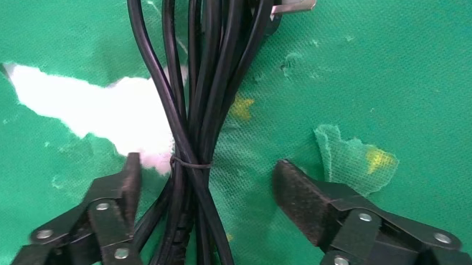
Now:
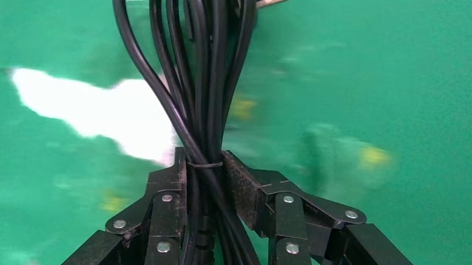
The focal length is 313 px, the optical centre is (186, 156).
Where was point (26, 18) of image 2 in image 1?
[23, 14]
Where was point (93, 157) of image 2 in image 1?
[89, 156]
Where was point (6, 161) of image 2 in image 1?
[1, 160]
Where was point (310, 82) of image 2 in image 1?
[313, 81]
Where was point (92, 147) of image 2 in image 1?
[88, 147]
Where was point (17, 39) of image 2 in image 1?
[13, 35]
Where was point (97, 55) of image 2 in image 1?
[95, 52]
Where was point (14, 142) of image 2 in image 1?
[9, 140]
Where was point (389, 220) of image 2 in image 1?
hidden
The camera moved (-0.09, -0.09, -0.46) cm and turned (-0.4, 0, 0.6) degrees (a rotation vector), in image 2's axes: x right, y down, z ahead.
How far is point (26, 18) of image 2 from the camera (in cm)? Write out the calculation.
In image 1: (23, 14)
Lens distortion: small
Corrected for the turn = (23, 14) rotated by (0.4, 0, -0.6) degrees = (21, 13)
Shift in x = 21 - 26 = -5 px, too small to triangulate
Depth by eye ≈ 17.0 cm
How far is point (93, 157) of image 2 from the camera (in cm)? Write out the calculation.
In image 1: (89, 156)
Lens distortion: small
Corrected for the turn = (89, 156) rotated by (0.4, 0, -0.6) degrees = (89, 155)
Shift in x = 89 - 93 = -4 px, too small to triangulate
Depth by eye ≈ 17.3 cm
